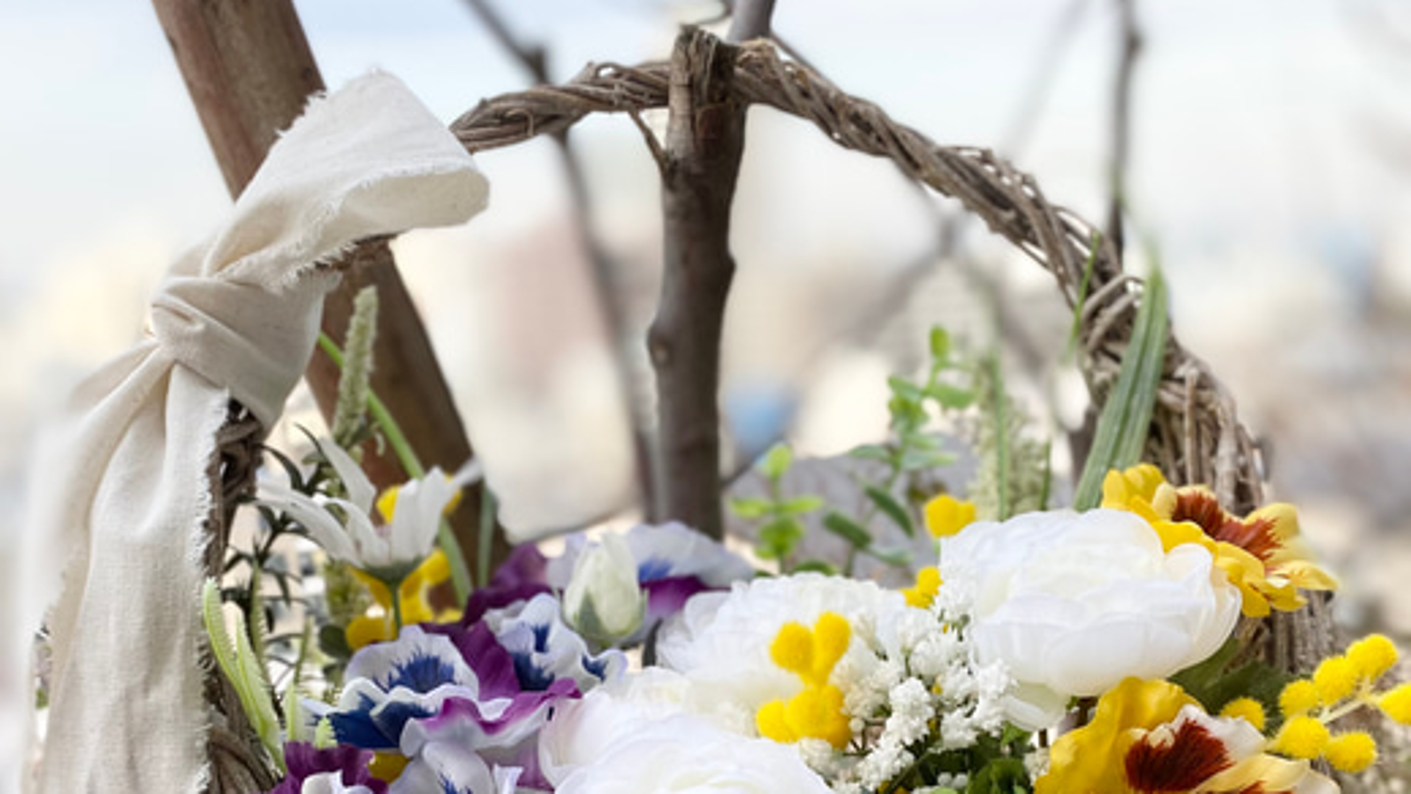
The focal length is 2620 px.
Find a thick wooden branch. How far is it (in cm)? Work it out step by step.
Location: (697, 275)
Edge pixels: (691, 526), (702, 31)
Span in the image = √((702 - 691)² + (526 - 31)²) = 495 px
Actual span ≈ 11.1 cm
Depth = focal length × actual span / span in the image = 2620 × 11.1 / 495 = 58.8 cm
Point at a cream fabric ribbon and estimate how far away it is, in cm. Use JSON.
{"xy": [153, 781], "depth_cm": 49.9}
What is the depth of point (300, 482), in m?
0.541
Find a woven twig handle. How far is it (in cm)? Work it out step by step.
Location: (966, 183)
Edge pixels: (585, 69), (1260, 455)
Span in the image = √((1260 - 585)² + (455 - 69)²) = 778 px
Actual span ≈ 15.4 cm
Depth = focal length × actual span / span in the image = 2620 × 15.4 / 778 = 51.9 cm
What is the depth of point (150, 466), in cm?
50.9
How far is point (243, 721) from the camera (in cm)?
50.8
